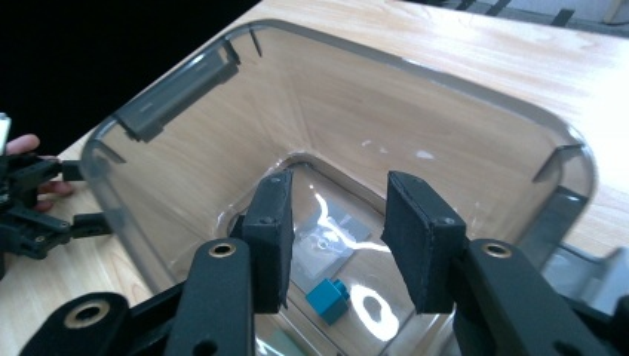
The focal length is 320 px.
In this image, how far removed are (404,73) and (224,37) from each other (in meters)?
0.140

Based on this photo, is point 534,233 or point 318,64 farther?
point 318,64

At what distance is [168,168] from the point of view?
24.9cm

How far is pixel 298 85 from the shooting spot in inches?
10.34

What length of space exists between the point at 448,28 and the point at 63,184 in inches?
19.22

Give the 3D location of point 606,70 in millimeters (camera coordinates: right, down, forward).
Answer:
(272, -100, 298)

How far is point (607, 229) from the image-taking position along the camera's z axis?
0.221 meters

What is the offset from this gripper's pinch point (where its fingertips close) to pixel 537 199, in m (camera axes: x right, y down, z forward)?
(0.078, 0.002, 0.012)

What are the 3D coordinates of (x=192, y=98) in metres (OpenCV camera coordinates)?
(-0.091, -0.059, 0.241)

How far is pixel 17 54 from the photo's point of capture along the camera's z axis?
612mm

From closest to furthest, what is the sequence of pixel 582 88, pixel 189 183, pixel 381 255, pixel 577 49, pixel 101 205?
pixel 101 205
pixel 381 255
pixel 189 183
pixel 582 88
pixel 577 49

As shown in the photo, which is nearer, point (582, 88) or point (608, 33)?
point (582, 88)

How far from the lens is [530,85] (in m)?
0.309

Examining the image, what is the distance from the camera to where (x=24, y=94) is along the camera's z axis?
638 millimetres

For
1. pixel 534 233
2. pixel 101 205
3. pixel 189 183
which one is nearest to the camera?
pixel 534 233

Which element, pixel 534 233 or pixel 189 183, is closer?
pixel 534 233

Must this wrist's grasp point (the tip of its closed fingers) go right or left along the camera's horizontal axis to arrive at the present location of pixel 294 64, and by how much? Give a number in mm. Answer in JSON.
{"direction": "left", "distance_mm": 23}

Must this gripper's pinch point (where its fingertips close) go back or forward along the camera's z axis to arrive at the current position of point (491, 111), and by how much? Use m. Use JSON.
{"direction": "forward", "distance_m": 0.035}

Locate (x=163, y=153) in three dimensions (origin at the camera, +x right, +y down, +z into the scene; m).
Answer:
(-0.113, -0.018, 0.242)

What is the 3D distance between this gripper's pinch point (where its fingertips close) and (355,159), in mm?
183

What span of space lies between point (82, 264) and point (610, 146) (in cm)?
47.7

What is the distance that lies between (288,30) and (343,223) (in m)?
0.154

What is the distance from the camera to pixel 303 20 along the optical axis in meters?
0.482

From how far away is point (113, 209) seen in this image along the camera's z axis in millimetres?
161

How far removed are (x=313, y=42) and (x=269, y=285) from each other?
0.177 m

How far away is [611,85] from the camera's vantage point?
0.287 metres

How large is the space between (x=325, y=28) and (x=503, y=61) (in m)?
0.234
